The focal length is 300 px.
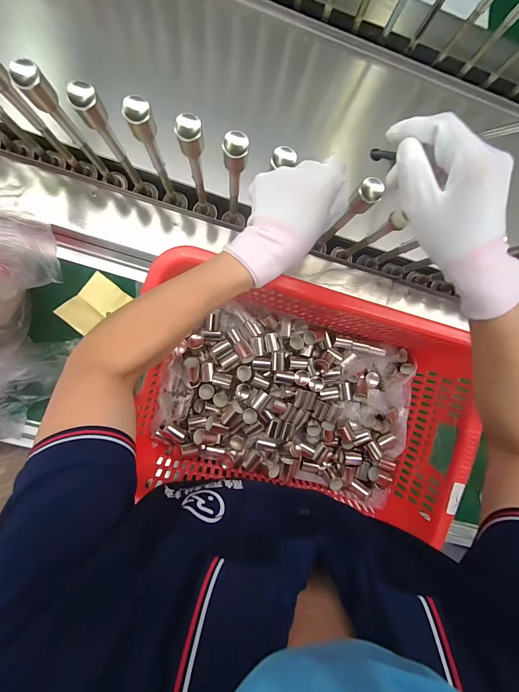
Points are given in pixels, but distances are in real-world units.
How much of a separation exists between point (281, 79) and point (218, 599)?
2.843 ft

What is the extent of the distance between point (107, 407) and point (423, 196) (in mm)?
310

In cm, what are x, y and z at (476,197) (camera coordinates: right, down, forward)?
(15.5, -10.6, 21.8)

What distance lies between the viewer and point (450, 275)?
0.25m

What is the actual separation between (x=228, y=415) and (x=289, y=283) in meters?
0.24

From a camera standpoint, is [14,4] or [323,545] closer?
[323,545]

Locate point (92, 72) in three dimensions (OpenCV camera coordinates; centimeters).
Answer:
(-38.2, -62.5, 69.6)

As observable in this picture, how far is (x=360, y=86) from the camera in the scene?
0.64 m

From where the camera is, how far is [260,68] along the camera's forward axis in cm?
63.2

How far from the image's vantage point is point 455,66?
1.717 feet

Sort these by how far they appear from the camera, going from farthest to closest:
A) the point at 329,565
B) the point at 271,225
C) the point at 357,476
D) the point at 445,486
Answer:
the point at 357,476
the point at 445,486
the point at 271,225
the point at 329,565

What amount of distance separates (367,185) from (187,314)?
0.23 meters

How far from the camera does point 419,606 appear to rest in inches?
7.74

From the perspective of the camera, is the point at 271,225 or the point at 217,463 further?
the point at 217,463

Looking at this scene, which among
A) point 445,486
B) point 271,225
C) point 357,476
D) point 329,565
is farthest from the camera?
point 357,476

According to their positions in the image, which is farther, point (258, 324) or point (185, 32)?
point (185, 32)

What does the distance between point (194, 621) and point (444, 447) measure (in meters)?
0.46

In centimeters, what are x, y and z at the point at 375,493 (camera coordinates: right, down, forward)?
(21.4, 27.1, 56.0)

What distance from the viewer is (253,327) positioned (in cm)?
54.0

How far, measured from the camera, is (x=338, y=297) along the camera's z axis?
1.417ft

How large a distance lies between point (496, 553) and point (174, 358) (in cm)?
44.2

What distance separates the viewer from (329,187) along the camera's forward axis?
0.28 meters

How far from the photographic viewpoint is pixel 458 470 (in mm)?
457
